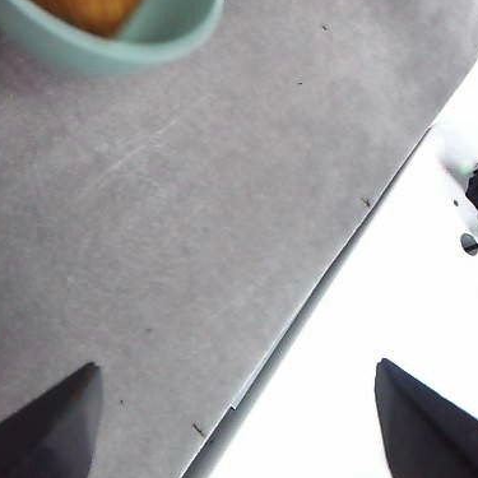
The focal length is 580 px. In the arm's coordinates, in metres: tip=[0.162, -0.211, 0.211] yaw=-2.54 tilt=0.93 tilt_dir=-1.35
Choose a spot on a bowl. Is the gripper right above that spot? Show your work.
Bowl: at (175, 19)
Where the gripper would land: (66, 468)
Offset right in the picture: about 0.016 m
Offset up in the picture: about 0.233 m
Picture right, in the arm's axes = (cos(yaw), sin(yaw)) = (cos(-2.54), sin(-2.54)) = (-0.824, -0.566)
Picture up, in the arm's axes = (-sin(yaw), cos(yaw)) = (0.566, -0.824)
Move = offset right * picture right + offset up * picture up = 0.016 * (-0.824, -0.566) + 0.233 * (0.566, -0.824) = (0.119, -0.201) m
Target = tip + move = (0.162, -0.211) + (0.119, -0.201) = (0.281, -0.412) m
Distance to move = sqrt(0.119^2 + (-0.201)^2) = 0.234 m
Lined up (within 0.02 m)? 0.234 >= 0.02, so no
